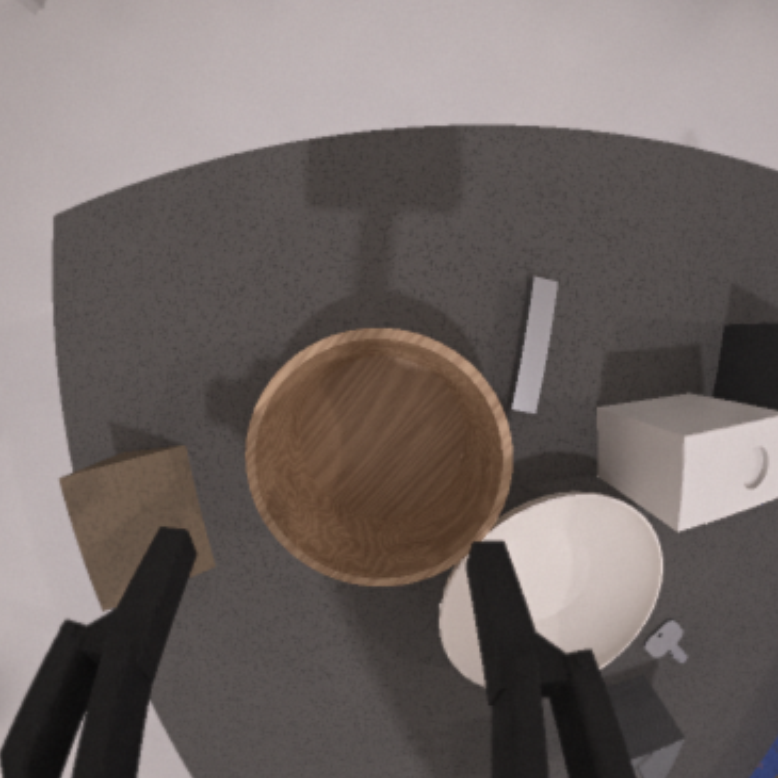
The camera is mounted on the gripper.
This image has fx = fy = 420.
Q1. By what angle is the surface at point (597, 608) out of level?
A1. 35 degrees.

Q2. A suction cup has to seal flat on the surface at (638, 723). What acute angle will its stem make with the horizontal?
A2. 0 degrees.

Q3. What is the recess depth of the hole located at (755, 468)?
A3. 0.4 centimetres.

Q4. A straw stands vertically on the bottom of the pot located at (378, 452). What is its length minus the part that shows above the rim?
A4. 5.0 centimetres.

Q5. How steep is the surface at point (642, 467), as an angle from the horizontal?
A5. 90 degrees.

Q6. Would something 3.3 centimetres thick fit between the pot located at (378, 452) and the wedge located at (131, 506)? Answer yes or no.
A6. Yes.

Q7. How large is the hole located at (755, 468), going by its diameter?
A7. 1.8 centimetres.

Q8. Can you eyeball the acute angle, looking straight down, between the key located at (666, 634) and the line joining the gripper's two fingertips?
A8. 41 degrees.

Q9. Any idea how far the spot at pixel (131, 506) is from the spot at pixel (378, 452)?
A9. 13.1 centimetres.

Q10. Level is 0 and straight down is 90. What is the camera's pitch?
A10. 85 degrees.

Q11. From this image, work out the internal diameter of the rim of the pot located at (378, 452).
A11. 9.4 centimetres.

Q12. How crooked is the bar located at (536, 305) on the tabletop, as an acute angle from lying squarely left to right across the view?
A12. 80 degrees.

